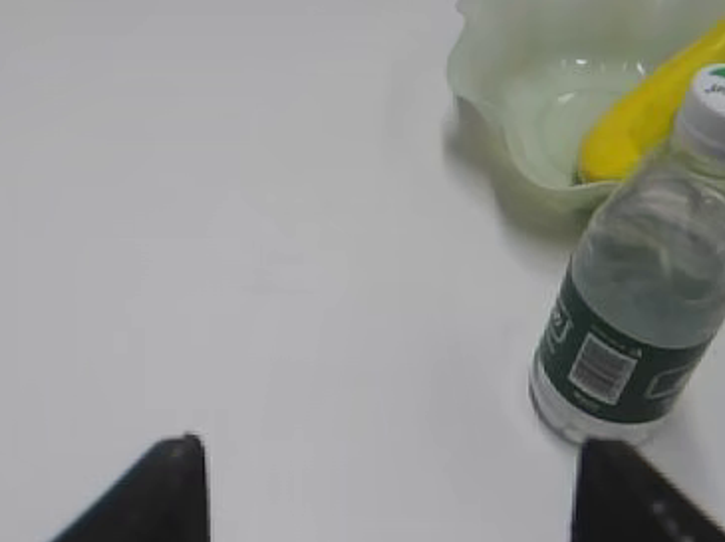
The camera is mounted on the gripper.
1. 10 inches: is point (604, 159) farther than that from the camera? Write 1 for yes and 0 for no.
1
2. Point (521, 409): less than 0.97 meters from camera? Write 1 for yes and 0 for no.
1
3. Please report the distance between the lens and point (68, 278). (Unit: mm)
around 451 millimeters
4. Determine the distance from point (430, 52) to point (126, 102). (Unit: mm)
around 184 millimeters
